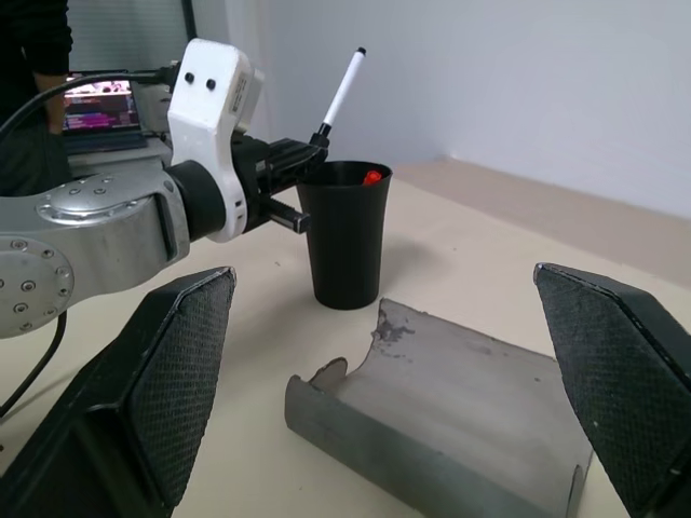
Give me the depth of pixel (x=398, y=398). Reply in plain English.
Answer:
The distance from the camera to pixel (x=398, y=398) comes out to 279 mm.
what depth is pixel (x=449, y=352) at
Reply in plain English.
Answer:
The range from the camera to pixel (x=449, y=352) is 298 mm.
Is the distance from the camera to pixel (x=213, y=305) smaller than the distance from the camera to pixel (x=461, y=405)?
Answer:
yes
